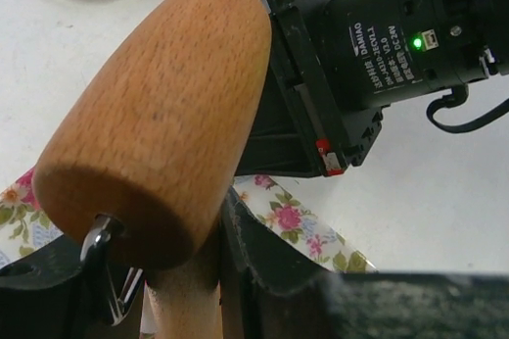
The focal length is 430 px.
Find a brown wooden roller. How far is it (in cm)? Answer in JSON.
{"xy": [137, 162], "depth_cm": 6.8}
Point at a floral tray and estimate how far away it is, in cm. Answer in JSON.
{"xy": [11, 229], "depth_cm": 24.3}
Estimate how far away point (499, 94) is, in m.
0.366
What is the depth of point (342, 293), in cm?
3.2
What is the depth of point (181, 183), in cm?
7.0
